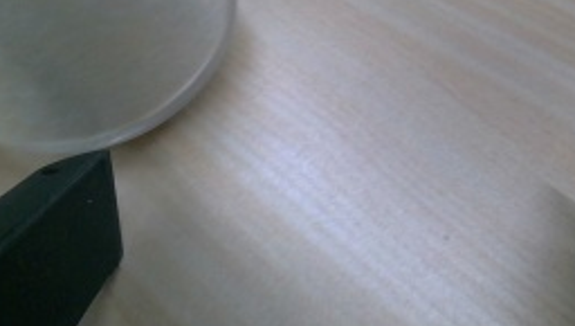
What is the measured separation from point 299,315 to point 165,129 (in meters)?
0.06

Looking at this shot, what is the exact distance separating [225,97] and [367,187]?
0.149 feet

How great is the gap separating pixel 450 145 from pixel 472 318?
43 mm

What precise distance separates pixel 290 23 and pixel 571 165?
0.280 ft

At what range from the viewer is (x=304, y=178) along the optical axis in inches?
4.88

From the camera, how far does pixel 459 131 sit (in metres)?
0.13

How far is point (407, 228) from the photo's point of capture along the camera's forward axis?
0.12 m

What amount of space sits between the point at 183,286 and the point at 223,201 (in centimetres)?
2.2

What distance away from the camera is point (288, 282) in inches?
4.49

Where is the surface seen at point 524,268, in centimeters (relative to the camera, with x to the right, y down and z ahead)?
(5.5, 2.4, 11.3)

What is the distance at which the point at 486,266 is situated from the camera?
0.11 metres

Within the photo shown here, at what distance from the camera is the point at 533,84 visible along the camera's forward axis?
0.429 ft

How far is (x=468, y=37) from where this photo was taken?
0.452 feet

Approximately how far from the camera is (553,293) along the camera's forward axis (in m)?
0.11

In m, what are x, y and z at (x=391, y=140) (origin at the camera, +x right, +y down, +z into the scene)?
(0.027, -0.006, 0.127)

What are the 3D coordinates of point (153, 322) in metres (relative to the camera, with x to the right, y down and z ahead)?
(-0.030, 0.035, 0.111)

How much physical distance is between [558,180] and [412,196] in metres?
0.04

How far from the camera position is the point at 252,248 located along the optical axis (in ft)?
0.39
